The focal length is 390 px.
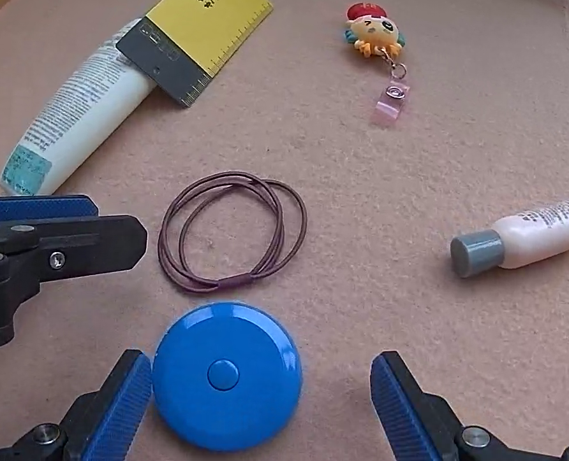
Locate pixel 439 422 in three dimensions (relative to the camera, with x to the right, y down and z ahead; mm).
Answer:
(36, 43, 78)

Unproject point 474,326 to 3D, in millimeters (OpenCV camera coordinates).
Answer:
(71, 35, 131)

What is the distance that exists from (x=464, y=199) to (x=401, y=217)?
0.03 m

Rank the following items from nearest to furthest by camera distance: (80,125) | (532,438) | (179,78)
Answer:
(532,438) < (80,125) < (179,78)

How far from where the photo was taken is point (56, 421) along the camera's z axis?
12.0 centimetres

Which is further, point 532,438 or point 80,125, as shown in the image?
point 80,125

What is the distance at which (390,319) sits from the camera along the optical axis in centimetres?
13.4

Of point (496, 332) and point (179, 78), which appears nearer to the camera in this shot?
point (496, 332)

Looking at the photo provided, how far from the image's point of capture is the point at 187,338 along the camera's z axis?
0.389ft

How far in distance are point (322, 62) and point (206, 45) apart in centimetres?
6.0

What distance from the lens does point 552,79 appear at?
0.19 m

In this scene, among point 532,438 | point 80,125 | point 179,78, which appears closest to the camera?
point 532,438

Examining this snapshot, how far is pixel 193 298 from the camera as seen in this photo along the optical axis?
0.463 feet

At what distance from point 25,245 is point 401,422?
10.2cm

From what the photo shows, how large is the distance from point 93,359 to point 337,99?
6.14 inches

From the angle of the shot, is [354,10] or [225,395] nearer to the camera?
[225,395]

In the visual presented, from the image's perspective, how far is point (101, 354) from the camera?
0.434ft

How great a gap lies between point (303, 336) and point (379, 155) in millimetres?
83

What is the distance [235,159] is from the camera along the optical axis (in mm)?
167

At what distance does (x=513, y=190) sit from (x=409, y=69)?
83mm

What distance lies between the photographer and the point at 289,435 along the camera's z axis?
11.8 cm

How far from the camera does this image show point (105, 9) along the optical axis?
238mm

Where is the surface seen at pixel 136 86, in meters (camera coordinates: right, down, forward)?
(-0.068, -0.069, 0.168)
